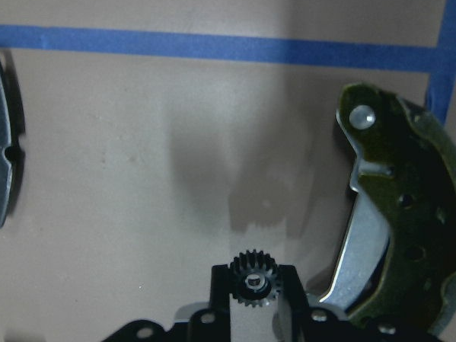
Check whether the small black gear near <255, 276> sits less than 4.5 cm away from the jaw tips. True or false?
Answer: true
